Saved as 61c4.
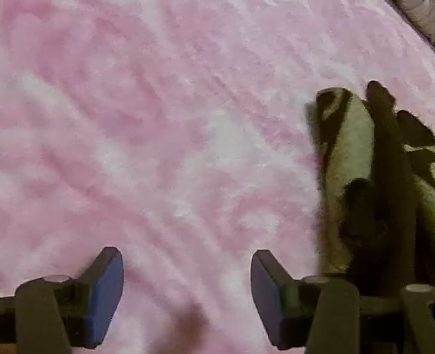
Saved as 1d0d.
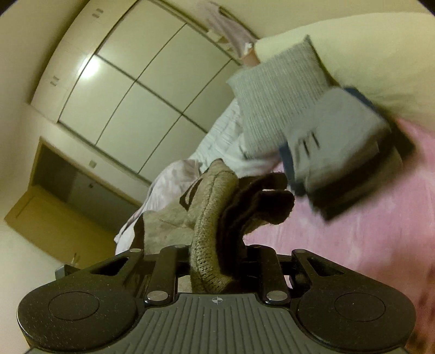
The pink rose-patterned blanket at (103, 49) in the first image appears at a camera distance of 9 in.
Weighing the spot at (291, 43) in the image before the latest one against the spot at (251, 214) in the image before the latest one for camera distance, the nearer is the spot at (251, 214) in the image before the latest one.
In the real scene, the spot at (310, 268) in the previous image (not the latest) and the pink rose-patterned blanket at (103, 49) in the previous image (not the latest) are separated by 6 in, point to point.
